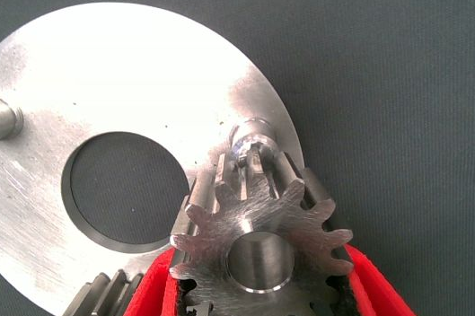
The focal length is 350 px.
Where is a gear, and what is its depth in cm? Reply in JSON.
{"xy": [256, 214], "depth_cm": 7.1}
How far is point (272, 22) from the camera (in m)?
0.119
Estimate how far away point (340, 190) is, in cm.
13.5
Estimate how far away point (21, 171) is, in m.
0.132
